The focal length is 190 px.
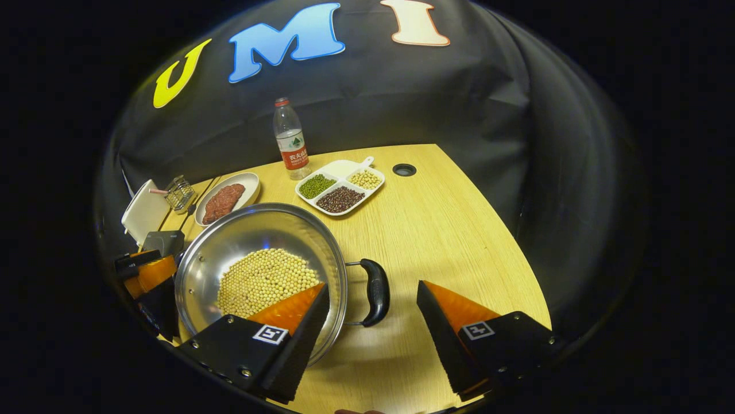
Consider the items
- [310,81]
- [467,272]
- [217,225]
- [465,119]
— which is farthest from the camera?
[465,119]

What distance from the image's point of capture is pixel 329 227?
29.8 cm

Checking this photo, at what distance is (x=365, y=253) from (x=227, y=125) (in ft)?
1.921

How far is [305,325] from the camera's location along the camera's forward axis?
0.082 meters

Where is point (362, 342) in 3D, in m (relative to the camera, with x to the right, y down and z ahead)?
(-0.007, 0.168, 0.157)

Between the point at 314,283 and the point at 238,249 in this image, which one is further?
the point at 238,249

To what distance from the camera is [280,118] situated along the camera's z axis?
1.018ft

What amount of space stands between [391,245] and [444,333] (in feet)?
0.602

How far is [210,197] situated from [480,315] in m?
0.603

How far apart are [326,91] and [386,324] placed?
0.555 metres

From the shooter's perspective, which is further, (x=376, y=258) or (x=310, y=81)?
(x=310, y=81)

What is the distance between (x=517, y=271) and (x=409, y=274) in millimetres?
165

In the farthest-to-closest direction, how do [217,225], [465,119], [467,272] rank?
[465,119] > [217,225] > [467,272]

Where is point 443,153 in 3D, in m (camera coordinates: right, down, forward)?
(0.207, -0.182, 0.453)

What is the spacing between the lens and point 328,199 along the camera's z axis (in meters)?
0.334

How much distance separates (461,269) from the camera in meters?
0.210

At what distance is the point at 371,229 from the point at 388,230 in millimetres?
27

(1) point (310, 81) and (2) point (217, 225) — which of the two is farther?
(1) point (310, 81)

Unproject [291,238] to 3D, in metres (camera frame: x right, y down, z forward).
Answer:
(-0.114, 0.046, 0.256)

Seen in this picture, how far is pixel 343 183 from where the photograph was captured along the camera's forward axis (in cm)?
36.4

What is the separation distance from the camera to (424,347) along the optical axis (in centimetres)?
14.3

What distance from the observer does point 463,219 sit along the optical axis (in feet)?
0.898

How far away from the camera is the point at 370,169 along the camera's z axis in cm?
38.7
